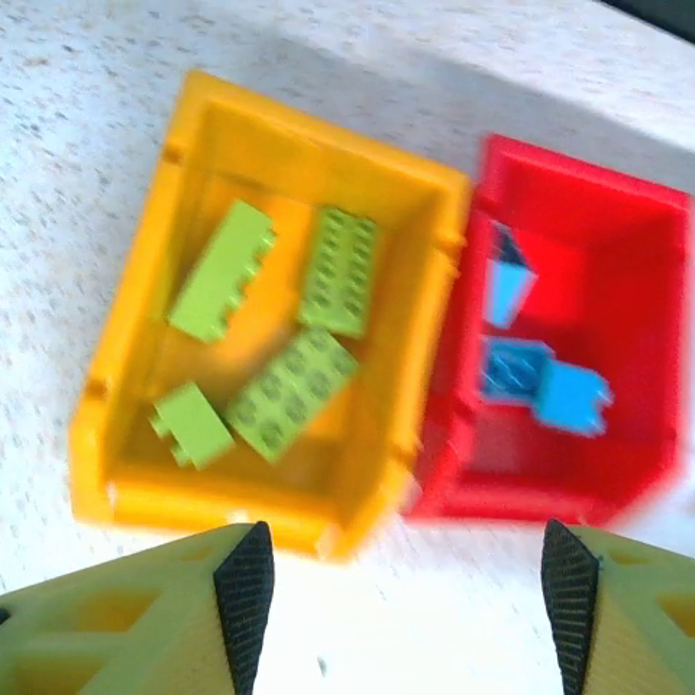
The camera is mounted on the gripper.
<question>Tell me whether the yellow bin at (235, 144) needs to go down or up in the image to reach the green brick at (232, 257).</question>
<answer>Down</answer>
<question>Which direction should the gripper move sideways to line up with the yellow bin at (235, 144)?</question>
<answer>Left</answer>
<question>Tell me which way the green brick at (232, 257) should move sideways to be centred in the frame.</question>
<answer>Right</answer>
